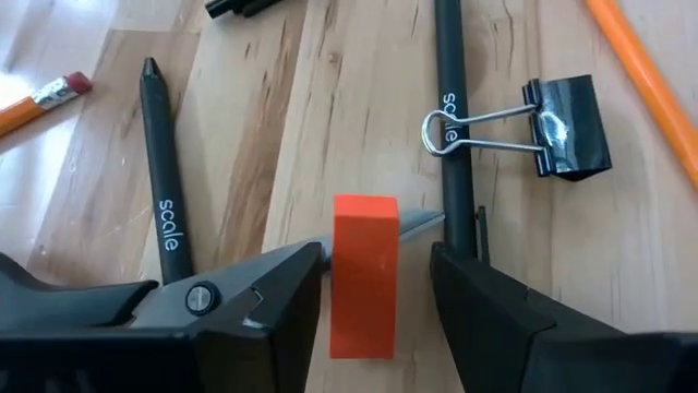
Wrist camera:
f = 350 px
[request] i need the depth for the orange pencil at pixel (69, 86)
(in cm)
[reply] Approx. 14.2 cm.
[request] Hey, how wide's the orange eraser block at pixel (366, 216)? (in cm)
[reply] Approx. 1.8 cm.
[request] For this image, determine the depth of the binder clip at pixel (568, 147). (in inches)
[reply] Approx. 4.4 in.
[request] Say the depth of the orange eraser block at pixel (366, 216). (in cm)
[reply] Approx. 9.7 cm.
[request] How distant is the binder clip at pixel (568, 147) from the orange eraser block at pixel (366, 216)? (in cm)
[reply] Approx. 7.0 cm.
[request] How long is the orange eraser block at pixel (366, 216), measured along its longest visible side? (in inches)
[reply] Approx. 1.8 in.
